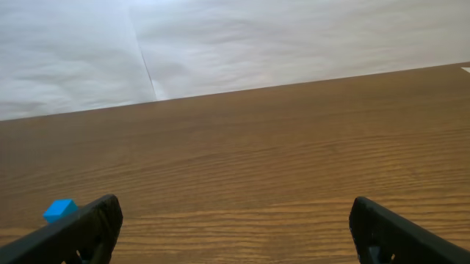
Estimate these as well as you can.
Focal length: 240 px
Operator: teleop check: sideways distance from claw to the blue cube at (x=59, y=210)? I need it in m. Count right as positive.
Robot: -0.234
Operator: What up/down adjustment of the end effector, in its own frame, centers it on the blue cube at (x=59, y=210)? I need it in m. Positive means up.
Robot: -0.165
